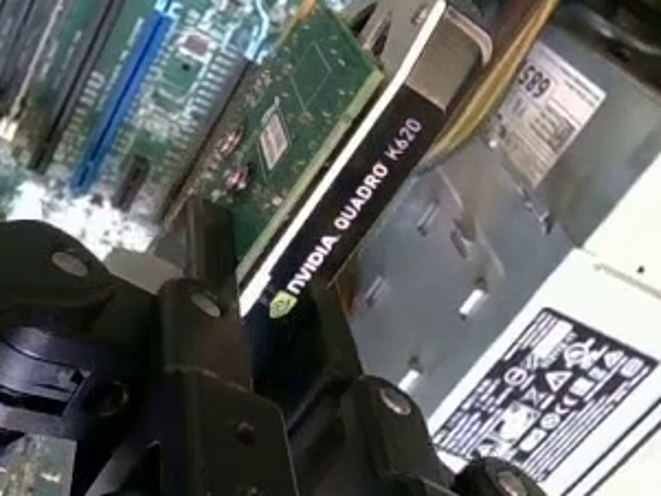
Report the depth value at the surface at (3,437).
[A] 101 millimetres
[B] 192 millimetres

[A] 101 millimetres

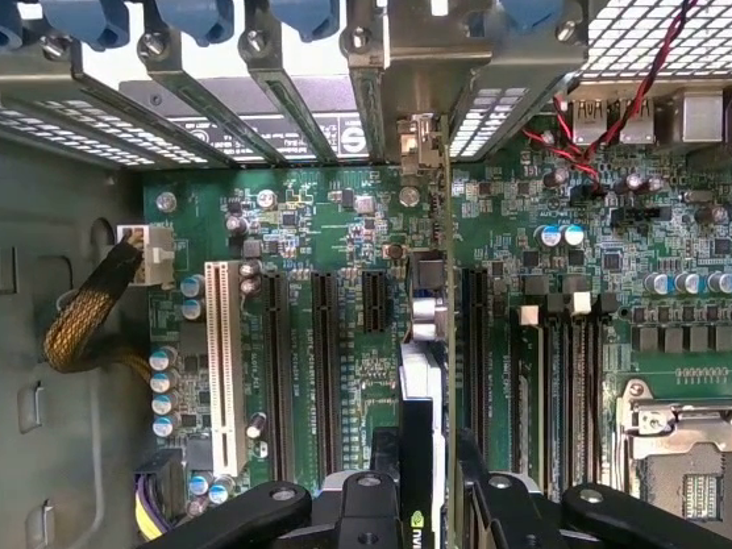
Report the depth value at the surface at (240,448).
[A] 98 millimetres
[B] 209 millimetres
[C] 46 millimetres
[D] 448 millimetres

[B] 209 millimetres

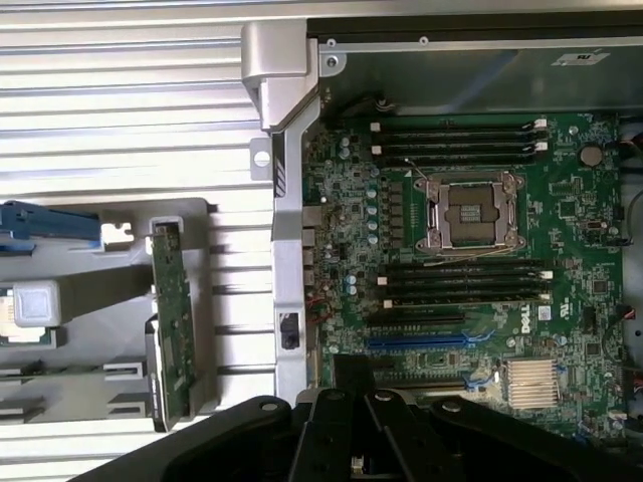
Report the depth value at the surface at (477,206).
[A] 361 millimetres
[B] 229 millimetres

[A] 361 millimetres

